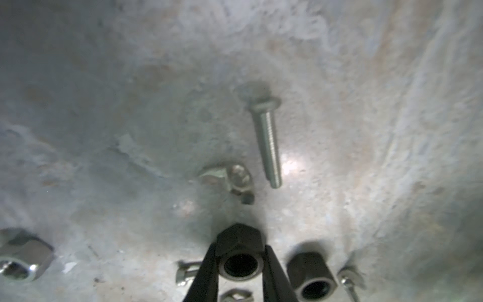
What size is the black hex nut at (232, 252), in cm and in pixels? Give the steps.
Actual span ≈ 2.3 cm
Edges: (215, 252), (263, 252)
Span in pixels = 263 - 215 = 48 px
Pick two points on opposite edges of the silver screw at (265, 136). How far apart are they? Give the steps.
Actual span ≈ 3.3 cm
Edges: (265, 99), (266, 177)
Span in pixels = √((266 - 265)² + (177 - 99)²) = 78 px
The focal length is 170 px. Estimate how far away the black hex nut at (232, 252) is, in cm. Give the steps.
Distance = focal length · actual span / span in pixels = 170 · 2.3 / 48 = 8.1 cm
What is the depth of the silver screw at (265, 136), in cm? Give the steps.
Distance = focal length · actual span / span in pixels = 170 · 3.3 / 78 = 7.2 cm
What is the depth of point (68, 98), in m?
0.062
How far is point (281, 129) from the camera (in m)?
0.070
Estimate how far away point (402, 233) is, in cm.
9.9
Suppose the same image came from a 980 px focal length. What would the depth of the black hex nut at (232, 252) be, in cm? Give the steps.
Distance = focal length · actual span / span in pixels = 980 · 2.3 / 48 = 47.0 cm
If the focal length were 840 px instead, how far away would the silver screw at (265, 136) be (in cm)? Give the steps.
Distance = focal length · actual span / span in pixels = 840 · 3.3 / 78 = 35.5 cm
